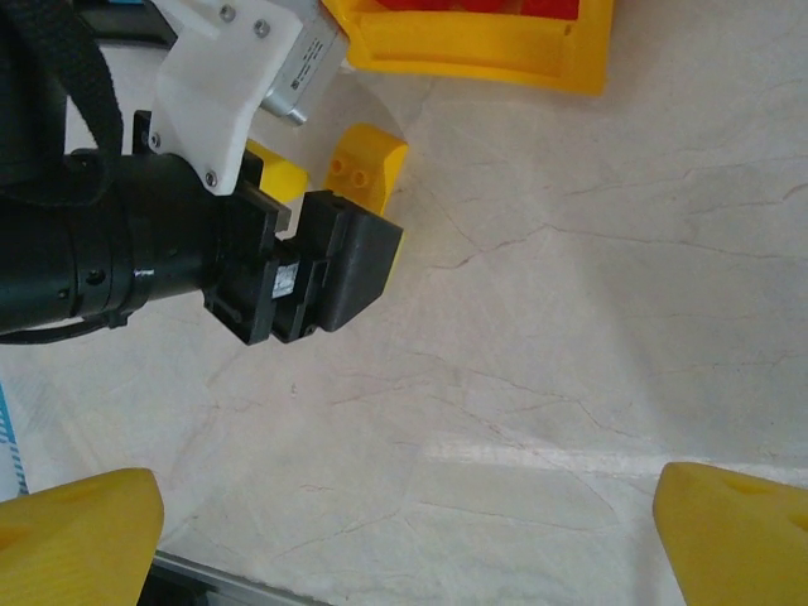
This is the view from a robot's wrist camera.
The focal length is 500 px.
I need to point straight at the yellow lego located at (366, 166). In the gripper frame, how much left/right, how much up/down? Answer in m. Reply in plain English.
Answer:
Shift 0.019 m left and 0.023 m up.
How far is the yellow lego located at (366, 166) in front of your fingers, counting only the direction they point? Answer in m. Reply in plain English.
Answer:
It's 0.197 m.
